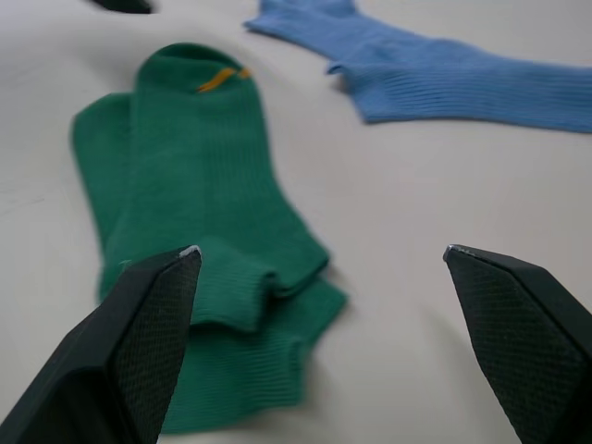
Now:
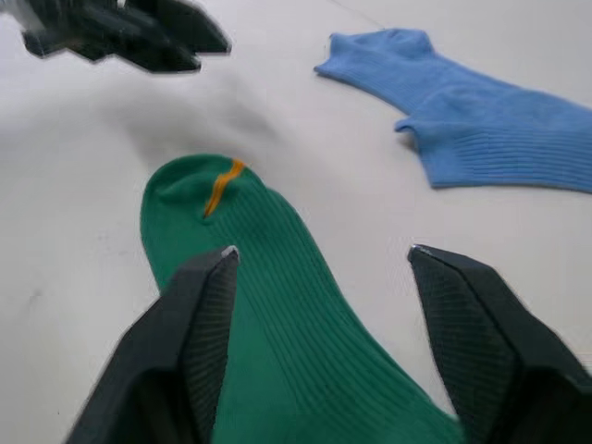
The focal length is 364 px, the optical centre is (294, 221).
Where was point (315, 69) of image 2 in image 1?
[246, 24]
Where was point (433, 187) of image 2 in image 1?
[366, 122]
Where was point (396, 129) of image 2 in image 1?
[328, 71]
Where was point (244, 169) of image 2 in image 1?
moved
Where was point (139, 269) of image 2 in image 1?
[64, 215]
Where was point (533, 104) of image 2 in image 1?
[450, 51]
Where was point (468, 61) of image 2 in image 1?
[390, 19]
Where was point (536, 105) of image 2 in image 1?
[453, 52]
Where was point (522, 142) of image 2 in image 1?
[443, 81]
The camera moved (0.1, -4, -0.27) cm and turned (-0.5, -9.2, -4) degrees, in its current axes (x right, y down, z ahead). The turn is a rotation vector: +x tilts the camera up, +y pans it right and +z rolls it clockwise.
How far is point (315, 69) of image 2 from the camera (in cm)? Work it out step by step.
Same point in image 1: (246, 24)
Lens distortion: small
Without the rotation = (246, 24) rotated by (0.5, 9.2, 4) degrees = (319, 20)
Shift in y = 20 − 69 = -49 px
Pixels from centre = 20 − 221 = -201 px
Depth = (focal length × move down − pixels from centre × move ahead) / shift = (364 × (-4) − (-201) × (-0.27)) / (-49) = (-1456 − 54.27) / (-49) = -1510.27 / (-49) = 30.8 cm
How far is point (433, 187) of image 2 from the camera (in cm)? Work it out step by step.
Same point in image 1: (366, 122)
Lens distortion: small
Without the rotation = (366, 122) rotated by (0.5, 9.2, 4) degrees = (437, 121)
Shift in y = 121 − 187 = -66 px
Pixels from centre = 121 − 221 = -100 px
Depth = (focal length × move down − pixels from centre × move ahead) / shift = (364 × (-4) − (-100) × (-0.27)) / (-66) = (-1456 − 27) / (-66) = -1483 / (-66) = 22.5 cm
